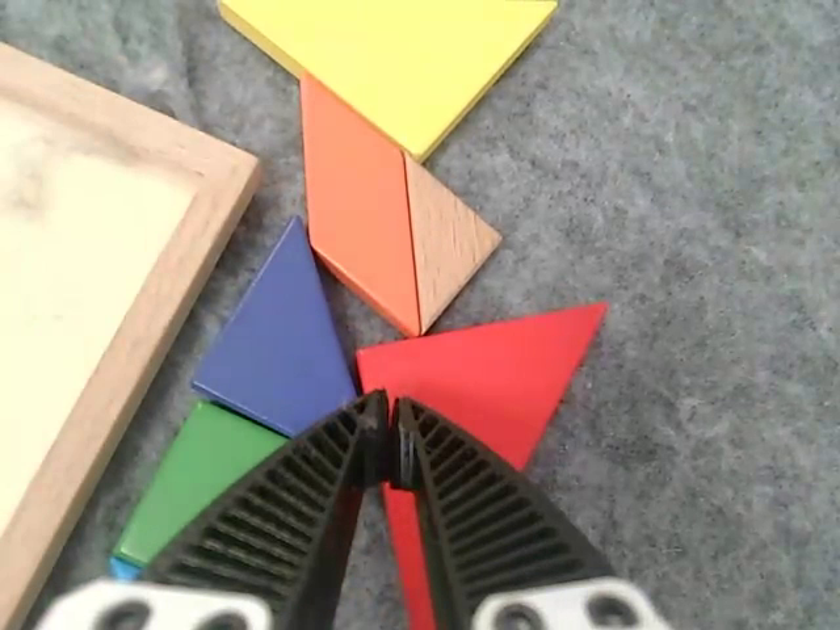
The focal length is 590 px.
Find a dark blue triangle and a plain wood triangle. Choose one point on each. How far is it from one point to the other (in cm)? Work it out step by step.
Dark blue triangle: pixel (282, 341), depth ≈ 14.1 cm
Plain wood triangle: pixel (446, 243), depth ≈ 15.6 cm
Gap in the image plane ≈ 4.7 cm
Depth gap = 15.6 - 14.1 = 1.5 cm
Straight-line distance = √(gap in the image plane² + depth gap²) = √(4.7² + 1.5²) = 4.9 cm
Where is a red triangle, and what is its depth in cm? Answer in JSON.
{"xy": [499, 374], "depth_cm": 15.0}
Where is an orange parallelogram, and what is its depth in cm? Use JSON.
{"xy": [357, 197], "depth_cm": 15.3}
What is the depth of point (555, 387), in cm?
15.1
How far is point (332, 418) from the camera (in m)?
0.115
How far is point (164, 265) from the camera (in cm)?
13.8
